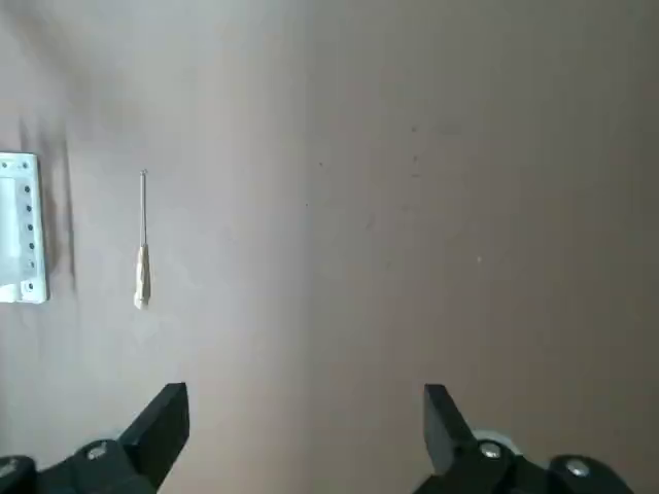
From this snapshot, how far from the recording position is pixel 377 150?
498 mm

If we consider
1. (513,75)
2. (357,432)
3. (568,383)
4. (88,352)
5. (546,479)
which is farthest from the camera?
(88,352)

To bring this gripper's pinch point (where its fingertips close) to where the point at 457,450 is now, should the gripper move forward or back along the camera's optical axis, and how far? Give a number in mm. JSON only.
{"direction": "back", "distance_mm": 53}

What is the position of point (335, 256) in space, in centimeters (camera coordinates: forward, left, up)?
(52.6, -0.6, -1.1)

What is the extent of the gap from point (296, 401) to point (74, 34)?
23.12 inches

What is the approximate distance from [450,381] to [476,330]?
3.06 inches

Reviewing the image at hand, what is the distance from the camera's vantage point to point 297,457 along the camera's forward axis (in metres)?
0.581

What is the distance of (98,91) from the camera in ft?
1.767

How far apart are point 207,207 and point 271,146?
0.397ft

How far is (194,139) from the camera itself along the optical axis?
529 mm

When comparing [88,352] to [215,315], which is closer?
[215,315]

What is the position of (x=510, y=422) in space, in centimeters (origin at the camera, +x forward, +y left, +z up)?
(52.7, -23.9, -23.2)

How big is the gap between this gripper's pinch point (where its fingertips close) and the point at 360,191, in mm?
378

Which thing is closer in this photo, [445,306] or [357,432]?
[445,306]

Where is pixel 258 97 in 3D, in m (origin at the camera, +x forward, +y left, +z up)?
(0.508, 0.092, 0.194)

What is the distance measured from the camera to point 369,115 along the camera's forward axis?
0.492 metres

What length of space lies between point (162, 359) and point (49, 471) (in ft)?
1.751

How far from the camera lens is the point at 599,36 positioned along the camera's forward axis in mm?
444

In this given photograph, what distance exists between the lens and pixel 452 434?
4.18 inches

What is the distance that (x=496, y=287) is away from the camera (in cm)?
50.3

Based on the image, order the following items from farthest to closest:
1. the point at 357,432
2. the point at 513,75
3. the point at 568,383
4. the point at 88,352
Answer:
the point at 88,352 > the point at 357,432 > the point at 568,383 > the point at 513,75

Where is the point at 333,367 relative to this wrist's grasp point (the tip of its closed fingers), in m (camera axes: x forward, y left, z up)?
(0.396, -0.012, -0.110)

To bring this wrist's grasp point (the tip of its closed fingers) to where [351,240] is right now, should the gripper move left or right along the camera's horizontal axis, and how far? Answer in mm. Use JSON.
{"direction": "right", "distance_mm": 35}

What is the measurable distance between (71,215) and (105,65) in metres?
0.216

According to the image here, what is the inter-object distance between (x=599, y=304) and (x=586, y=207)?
0.122m

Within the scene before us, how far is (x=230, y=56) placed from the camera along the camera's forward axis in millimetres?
506

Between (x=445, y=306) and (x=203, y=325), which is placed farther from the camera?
(x=203, y=325)
